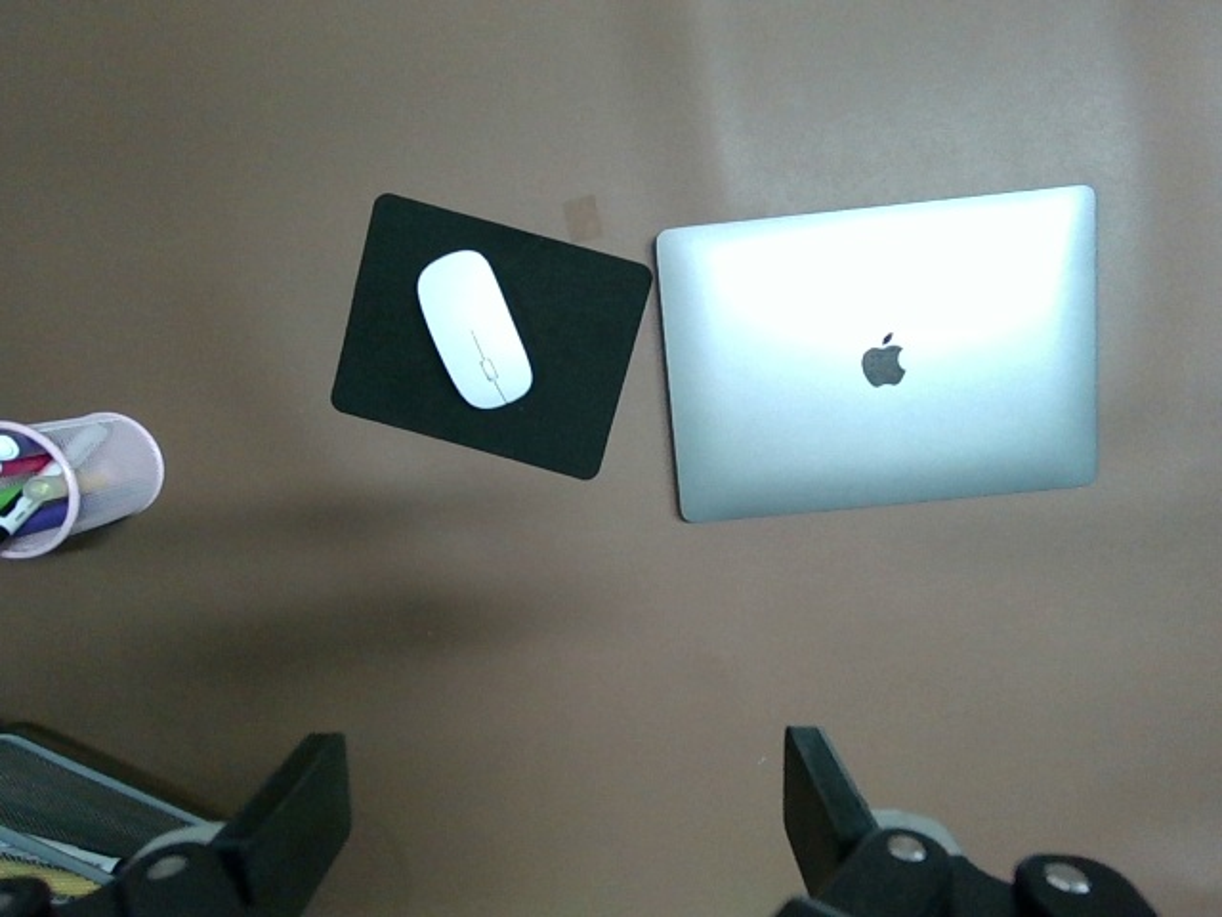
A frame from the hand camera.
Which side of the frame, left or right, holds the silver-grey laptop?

right

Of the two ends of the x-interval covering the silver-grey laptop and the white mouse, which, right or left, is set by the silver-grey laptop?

right

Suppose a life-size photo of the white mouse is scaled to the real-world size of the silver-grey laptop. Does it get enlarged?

yes

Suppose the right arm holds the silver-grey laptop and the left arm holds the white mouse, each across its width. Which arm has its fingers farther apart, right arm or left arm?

right arm

